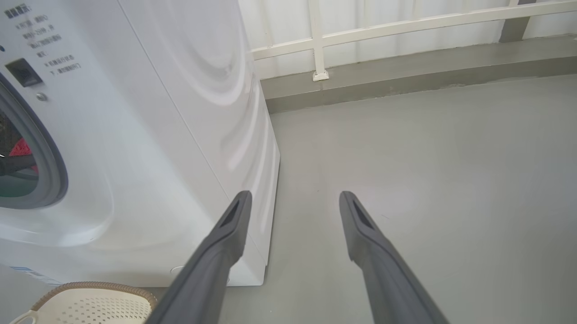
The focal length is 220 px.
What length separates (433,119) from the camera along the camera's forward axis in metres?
0.785

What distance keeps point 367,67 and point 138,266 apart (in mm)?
1159

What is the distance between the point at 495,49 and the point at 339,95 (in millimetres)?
718

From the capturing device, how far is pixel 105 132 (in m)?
0.197

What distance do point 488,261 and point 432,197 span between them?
0.588 feet

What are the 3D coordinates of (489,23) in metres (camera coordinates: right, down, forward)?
(0.900, -0.709, 0.926)

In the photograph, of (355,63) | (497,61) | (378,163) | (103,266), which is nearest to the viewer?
(103,266)

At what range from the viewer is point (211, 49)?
0.329 m

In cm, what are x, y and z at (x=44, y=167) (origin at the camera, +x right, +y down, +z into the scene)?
(-30.0, -1.7, 25.8)

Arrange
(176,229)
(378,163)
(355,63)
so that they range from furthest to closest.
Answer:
(355,63) > (378,163) > (176,229)

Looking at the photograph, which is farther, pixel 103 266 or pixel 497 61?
pixel 497 61

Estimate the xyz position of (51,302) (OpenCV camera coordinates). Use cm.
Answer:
(-45.7, 23.4, 39.7)

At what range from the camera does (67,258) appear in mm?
405

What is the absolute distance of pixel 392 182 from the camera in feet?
2.022

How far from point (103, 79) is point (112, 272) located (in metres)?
0.444

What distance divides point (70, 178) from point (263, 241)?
0.342m

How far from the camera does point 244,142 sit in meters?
0.430

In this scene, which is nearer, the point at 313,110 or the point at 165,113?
the point at 165,113

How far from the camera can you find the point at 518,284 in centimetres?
38.1

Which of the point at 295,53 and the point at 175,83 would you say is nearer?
the point at 175,83

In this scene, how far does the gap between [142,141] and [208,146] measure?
93mm

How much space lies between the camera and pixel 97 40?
151mm

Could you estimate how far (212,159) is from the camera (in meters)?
0.299
